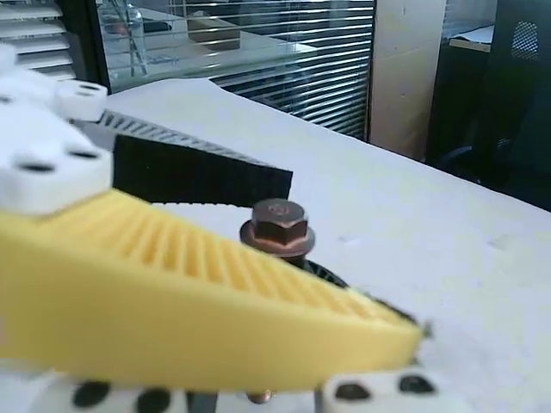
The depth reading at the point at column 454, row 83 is 172 cm.
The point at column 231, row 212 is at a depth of 39 cm.
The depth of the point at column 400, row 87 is 167 cm.
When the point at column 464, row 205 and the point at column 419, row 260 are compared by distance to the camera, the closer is the point at column 419, row 260.
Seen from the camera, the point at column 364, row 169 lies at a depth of 48 cm.
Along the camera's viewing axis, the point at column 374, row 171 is 47 cm out.
